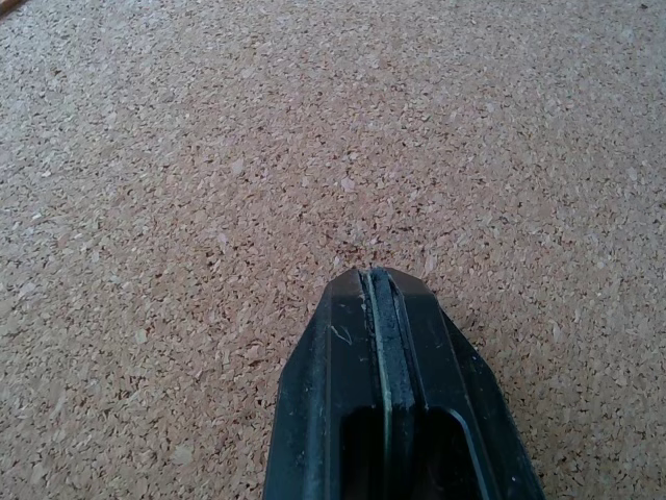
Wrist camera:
Find the difference in distance from the camera, the spot at pixel (605, 136) versus the spot at pixel (301, 384). Give it in cm. Roughly is fine. 6 cm
Find the difference in distance from the camera, the spot at pixel (634, 180) versus the spot at pixel (365, 340). Give it in cm. Roughly is fine. 6 cm
What is the Euclidean distance between the spot at pixel (365, 340) and the spot at pixel (634, 180) (cm)? Roughly is fine. 11 cm
Depth of the spot at pixel (126, 357) from the viewer (cm)? Roughly is fine. 10 cm
Please verify whether the lens is less than 7 cm from the spot at pixel (80, 348). (yes/no) No
